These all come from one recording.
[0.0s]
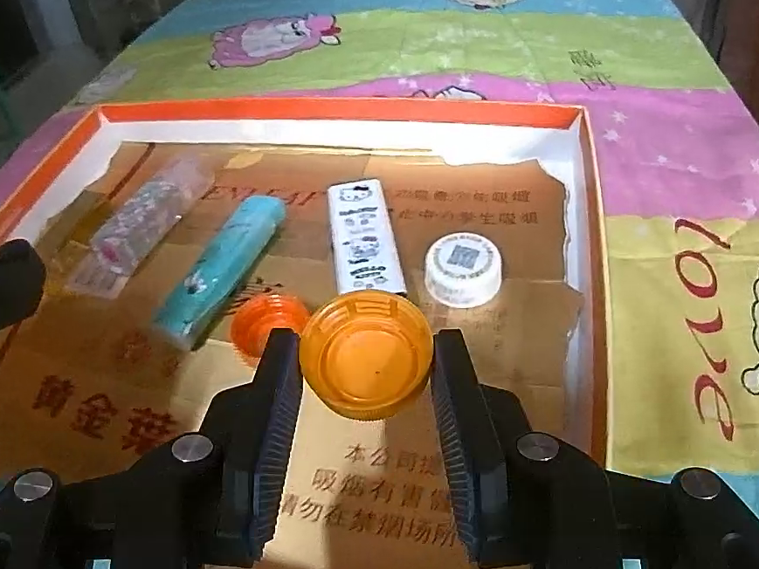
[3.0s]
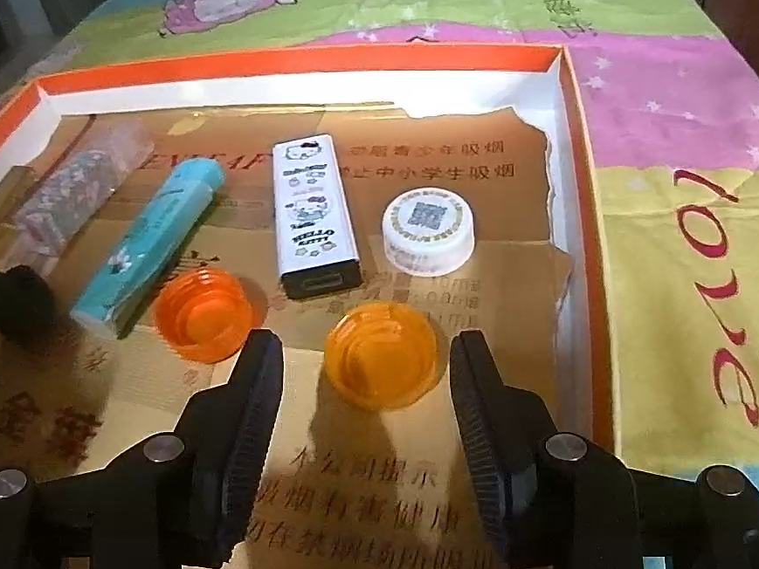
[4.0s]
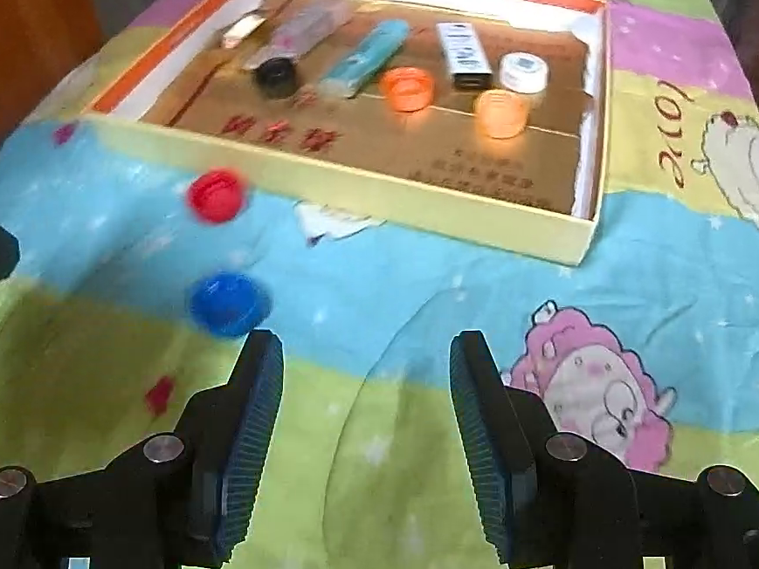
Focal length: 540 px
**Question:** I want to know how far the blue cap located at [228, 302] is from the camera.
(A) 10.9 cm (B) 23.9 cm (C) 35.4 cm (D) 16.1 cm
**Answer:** (B)

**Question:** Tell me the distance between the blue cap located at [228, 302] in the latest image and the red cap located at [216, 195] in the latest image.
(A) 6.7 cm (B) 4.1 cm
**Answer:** (A)

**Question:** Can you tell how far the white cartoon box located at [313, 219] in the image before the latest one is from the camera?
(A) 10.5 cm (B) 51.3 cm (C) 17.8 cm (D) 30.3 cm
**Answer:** (C)

